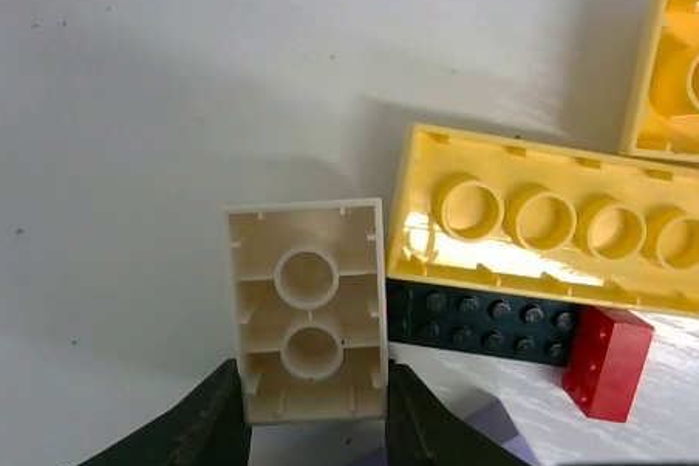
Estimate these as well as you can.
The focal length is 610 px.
Input: Suppose I rotate this shot 90° counterclockwise to make it portrait. Will the long yellow brick near 611,229 sit higher or lower in the frame than the cream plastic brick near 305,284?
Output: higher
Input: If you tore the picture into two strips with a vertical tear separating the long yellow brick near 611,229 from the cream plastic brick near 305,284, which strip would the cream plastic brick near 305,284 be on, the left or right strip?
Output: left
